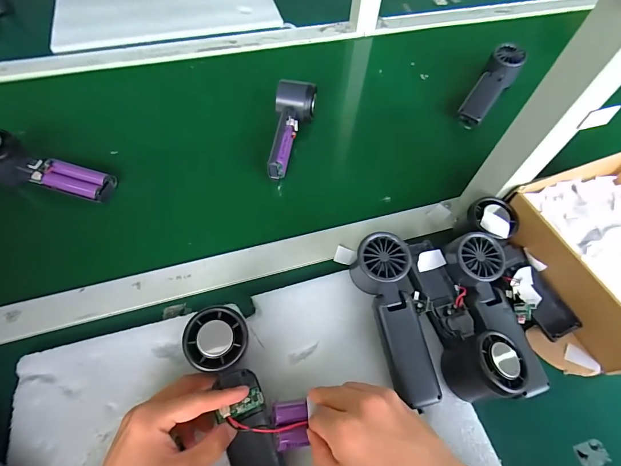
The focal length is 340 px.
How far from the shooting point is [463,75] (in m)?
0.689

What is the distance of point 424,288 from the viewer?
1.197ft

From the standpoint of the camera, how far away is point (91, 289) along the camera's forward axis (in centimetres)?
37.8

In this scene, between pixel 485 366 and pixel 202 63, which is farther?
pixel 202 63

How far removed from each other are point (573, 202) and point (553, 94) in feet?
0.531

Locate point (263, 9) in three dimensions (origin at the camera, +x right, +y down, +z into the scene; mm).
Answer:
(-92, -437, 666)

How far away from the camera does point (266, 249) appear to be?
413mm

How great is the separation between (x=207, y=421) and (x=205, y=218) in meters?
0.534

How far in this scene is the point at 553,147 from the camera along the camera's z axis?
13.72 inches

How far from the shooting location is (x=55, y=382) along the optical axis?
317 millimetres

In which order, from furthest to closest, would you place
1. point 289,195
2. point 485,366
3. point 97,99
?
point 289,195 → point 97,99 → point 485,366

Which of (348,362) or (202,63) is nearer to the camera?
(348,362)

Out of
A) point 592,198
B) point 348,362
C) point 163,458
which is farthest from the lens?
point 592,198

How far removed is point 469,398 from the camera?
0.328 m

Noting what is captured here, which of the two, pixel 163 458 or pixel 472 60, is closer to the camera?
pixel 163 458

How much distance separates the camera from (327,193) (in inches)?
34.90

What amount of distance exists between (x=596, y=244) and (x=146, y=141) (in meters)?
0.707

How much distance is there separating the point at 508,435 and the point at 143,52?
75.0cm

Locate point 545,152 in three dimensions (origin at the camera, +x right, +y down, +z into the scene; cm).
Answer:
(24.6, -8.4, 35.6)

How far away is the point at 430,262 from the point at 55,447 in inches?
15.47

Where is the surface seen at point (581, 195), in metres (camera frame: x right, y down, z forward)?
(0.329, -0.045, 0.413)

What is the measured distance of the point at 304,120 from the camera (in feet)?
1.686

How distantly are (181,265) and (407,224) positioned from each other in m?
0.278
